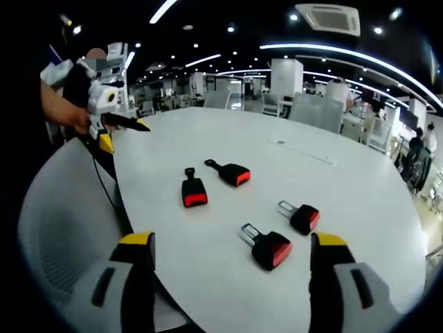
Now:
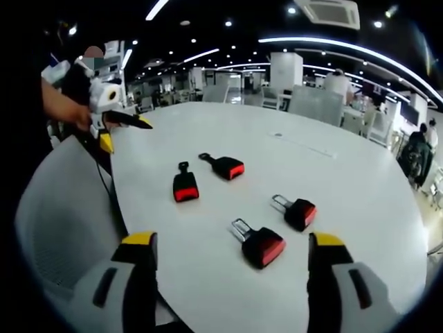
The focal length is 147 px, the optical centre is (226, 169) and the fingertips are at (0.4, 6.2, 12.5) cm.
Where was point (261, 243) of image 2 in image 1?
[270, 246]
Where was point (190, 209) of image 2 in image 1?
[198, 215]
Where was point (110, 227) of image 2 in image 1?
[113, 230]
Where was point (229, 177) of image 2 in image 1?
[236, 184]
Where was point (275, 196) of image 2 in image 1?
[280, 202]
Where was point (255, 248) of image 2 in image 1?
[265, 251]
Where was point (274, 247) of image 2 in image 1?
[282, 250]
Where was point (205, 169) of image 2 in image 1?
[212, 175]
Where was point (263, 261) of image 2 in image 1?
[273, 263]
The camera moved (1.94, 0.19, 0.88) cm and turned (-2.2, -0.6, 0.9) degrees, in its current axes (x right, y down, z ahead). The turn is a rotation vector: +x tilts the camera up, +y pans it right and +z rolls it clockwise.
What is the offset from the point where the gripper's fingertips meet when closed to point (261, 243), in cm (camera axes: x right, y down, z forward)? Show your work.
Same point in image 1: (270, 246)
Lens distortion: too large to triangulate
Depth by eye ~ 17.6 cm
Right of the camera ~ 4.7 cm
Down from the camera ~ 9.8 cm
Offset = (right, down, depth) - fingertips = (4.7, 9.8, 17.6) - (0.4, 6.2, 12.5) = (4.3, 3.6, 5.1) cm
Between the fingers? no
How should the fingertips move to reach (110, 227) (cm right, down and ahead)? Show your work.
Same point in image 1: (113, 230)
Lens distortion: too large to triangulate
Depth by eye ~ 20.2 cm
Right of the camera ~ -22.6 cm
Down from the camera ~ 11.3 cm
Offset = (right, down, depth) - fingertips = (-22.6, 11.3, 20.2) - (0.4, 6.2, 12.5) = (-23.0, 5.1, 7.7) cm
Between the fingers? no
